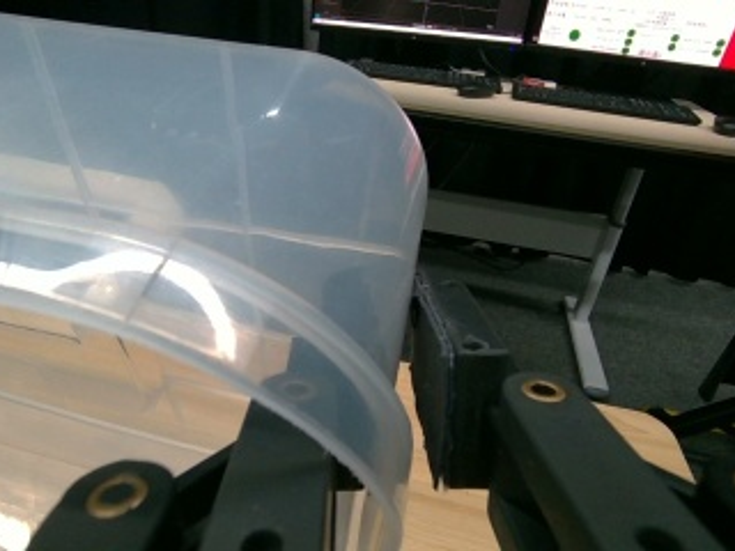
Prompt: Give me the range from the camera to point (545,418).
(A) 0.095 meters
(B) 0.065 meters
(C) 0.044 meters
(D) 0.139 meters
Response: B

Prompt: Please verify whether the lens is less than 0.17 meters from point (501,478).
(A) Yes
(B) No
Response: A

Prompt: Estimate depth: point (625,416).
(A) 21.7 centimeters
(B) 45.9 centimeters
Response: B

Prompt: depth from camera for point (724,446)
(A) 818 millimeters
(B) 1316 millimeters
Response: B

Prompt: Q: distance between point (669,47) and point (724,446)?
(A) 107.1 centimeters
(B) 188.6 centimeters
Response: A

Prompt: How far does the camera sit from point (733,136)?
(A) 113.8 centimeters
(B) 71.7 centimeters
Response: A

